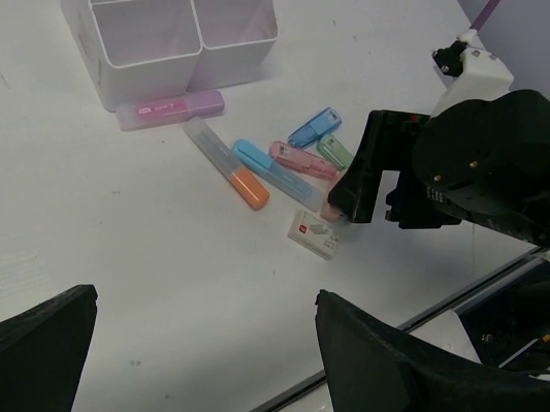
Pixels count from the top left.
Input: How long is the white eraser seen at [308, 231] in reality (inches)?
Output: 2.2
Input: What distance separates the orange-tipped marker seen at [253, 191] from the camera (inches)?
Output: 16.6
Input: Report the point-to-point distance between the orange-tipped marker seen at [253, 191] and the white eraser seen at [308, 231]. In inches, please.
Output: 2.8
